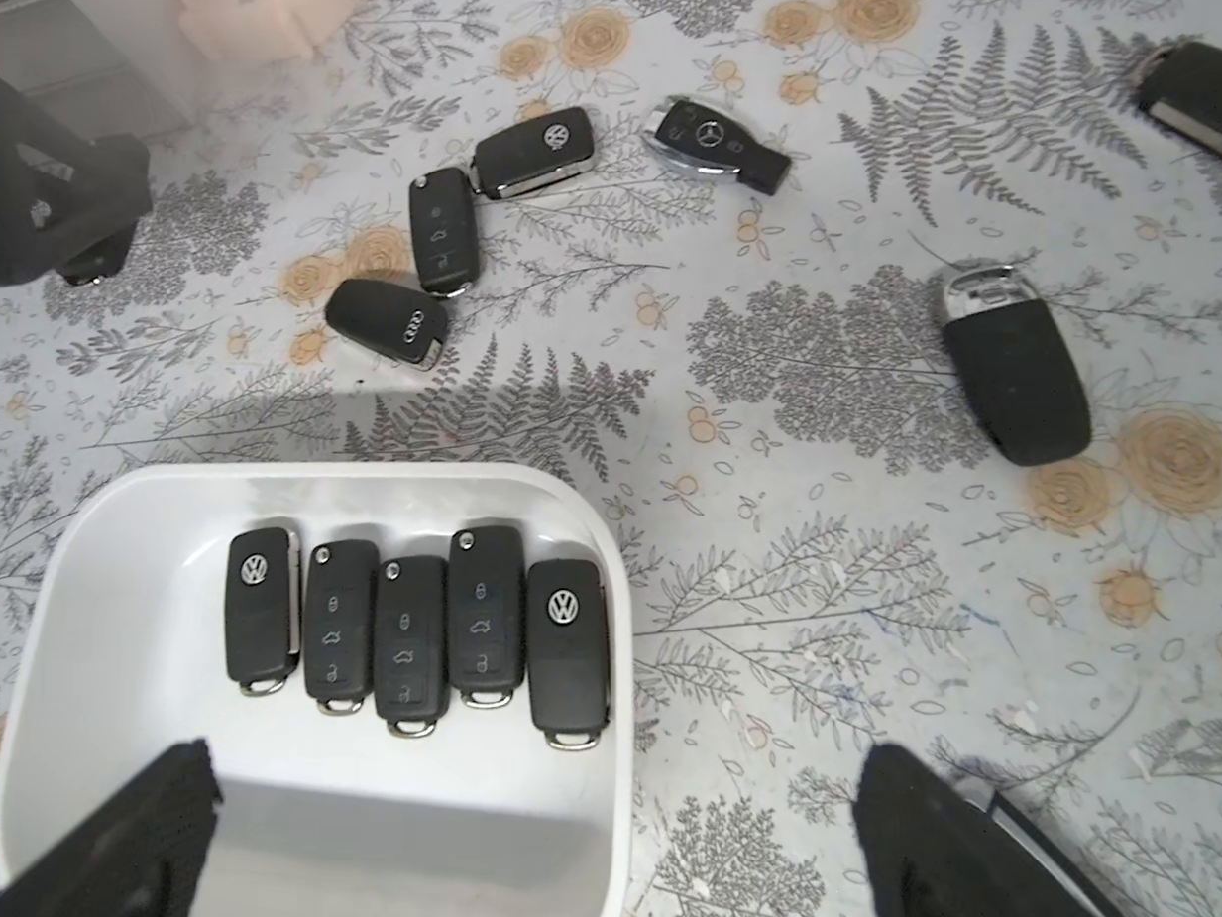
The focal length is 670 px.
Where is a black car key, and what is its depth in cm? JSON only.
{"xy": [487, 552], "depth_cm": 29.1}
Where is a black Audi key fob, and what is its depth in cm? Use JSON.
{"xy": [1002, 337], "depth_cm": 27.3}
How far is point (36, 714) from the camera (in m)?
0.274
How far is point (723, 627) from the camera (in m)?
0.279
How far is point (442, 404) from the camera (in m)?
0.337
